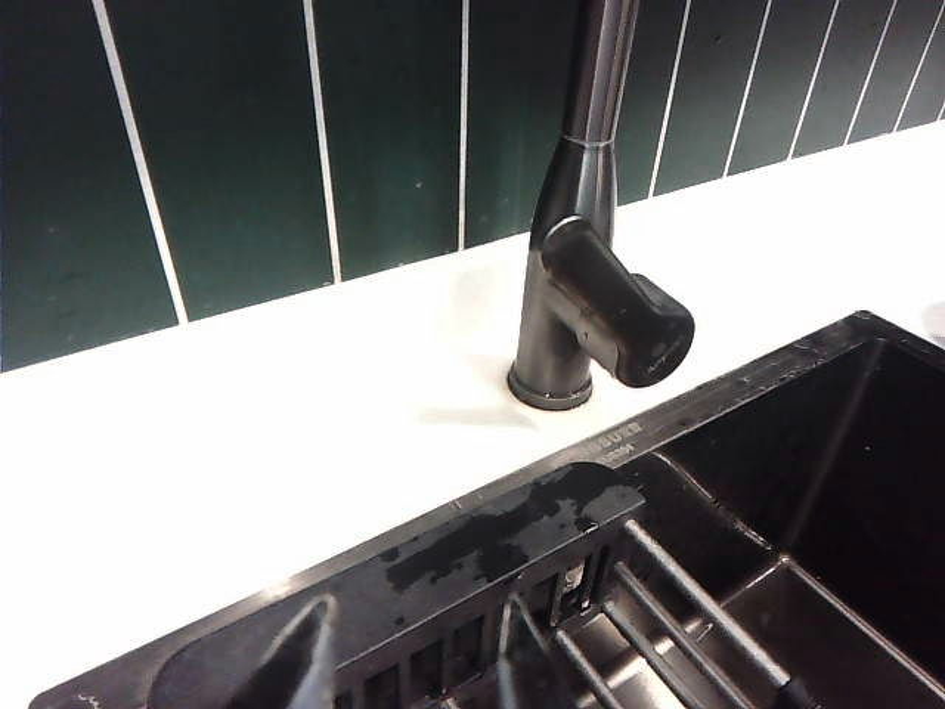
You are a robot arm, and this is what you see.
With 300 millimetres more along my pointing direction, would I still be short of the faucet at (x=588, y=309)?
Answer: nope
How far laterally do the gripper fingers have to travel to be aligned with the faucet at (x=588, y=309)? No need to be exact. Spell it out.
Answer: forty-seven millimetres right
